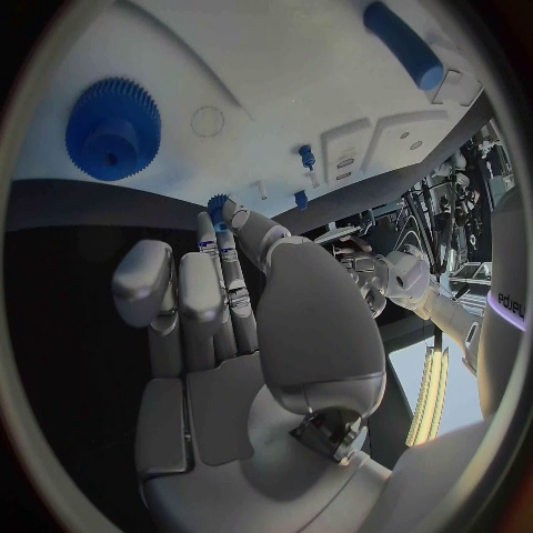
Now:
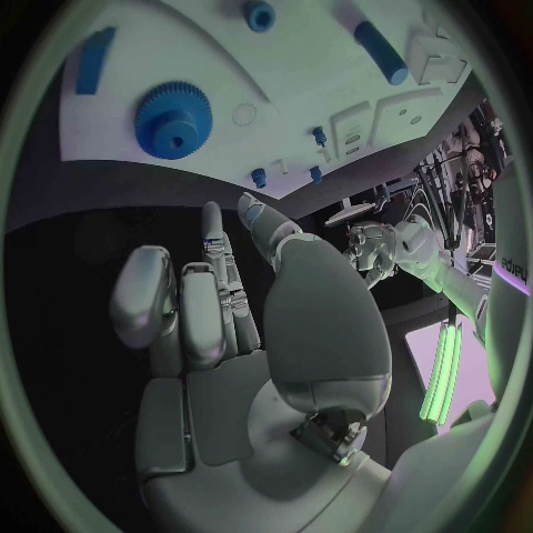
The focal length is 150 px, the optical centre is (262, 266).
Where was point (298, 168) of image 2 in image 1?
[279, 192]
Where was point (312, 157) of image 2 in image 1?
[297, 180]
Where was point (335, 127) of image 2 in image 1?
[327, 147]
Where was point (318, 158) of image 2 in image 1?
[304, 182]
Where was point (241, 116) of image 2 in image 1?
[203, 124]
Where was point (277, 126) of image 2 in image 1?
[252, 139]
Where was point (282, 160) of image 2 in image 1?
[261, 182]
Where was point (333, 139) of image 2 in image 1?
[323, 161]
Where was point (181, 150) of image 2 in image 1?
[118, 170]
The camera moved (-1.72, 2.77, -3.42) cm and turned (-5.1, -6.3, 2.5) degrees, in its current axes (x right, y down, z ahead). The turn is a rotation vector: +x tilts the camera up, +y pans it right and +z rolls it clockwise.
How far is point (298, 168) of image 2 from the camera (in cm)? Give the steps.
Match in image 1: (279, 192)
Lens distortion: too large to triangulate
Depth by eye ≈ 25.4 cm
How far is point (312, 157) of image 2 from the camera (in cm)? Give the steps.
Match in image 1: (297, 180)
Lens distortion: too large to triangulate
Depth by eye ≈ 22.5 cm
